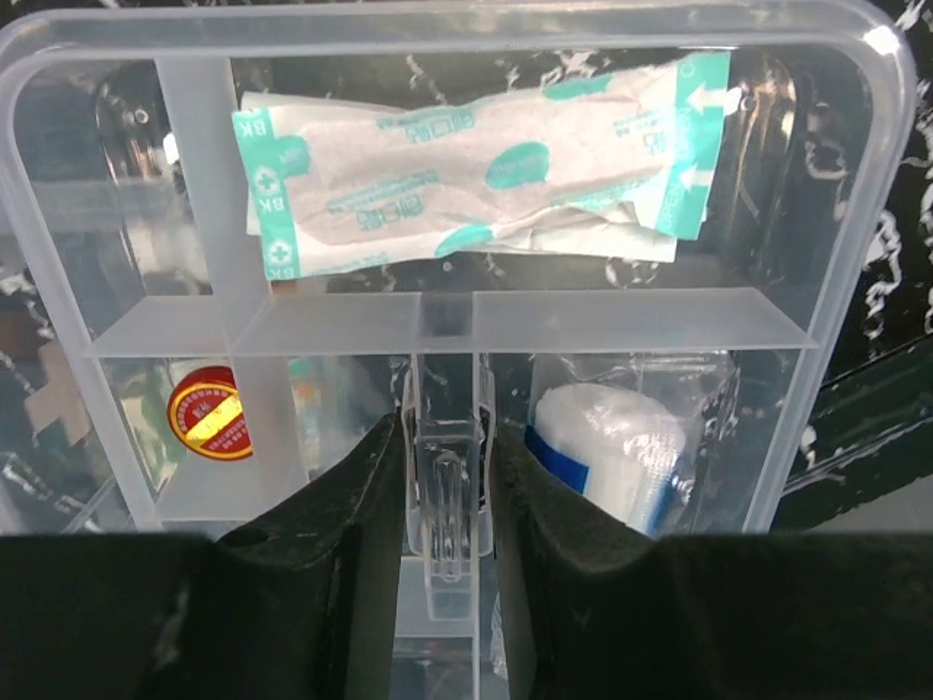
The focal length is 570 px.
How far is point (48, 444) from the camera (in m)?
0.388
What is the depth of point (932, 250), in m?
0.357
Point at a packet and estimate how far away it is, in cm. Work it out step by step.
Position in the image: (357, 188)
Edge pixels: (253, 200), (719, 143)
Span in the image = sqrt((719 - 253)**2 + (200 - 143)**2) = 469 px
Real span ~ 8.6 cm
Depth = focal length * real span / span in the image = 570 * 8.6 / 469 = 10.5 cm
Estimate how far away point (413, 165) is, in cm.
10.1
